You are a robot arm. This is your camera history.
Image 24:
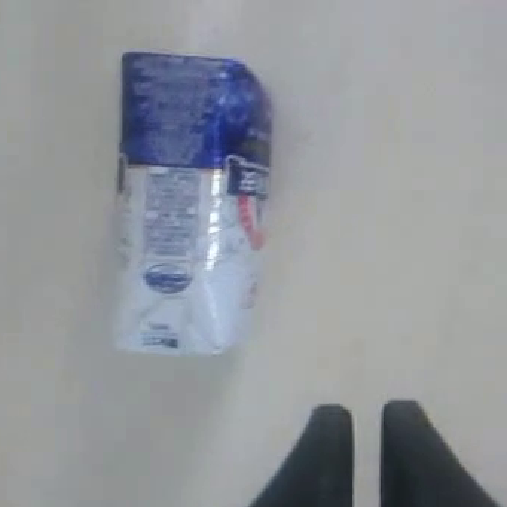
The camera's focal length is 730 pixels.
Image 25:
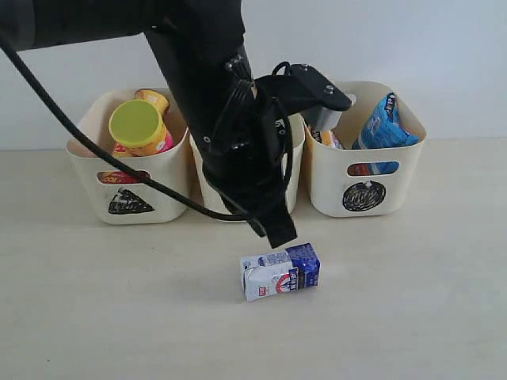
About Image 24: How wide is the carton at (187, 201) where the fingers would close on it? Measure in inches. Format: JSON {"answer_in": 2.0}
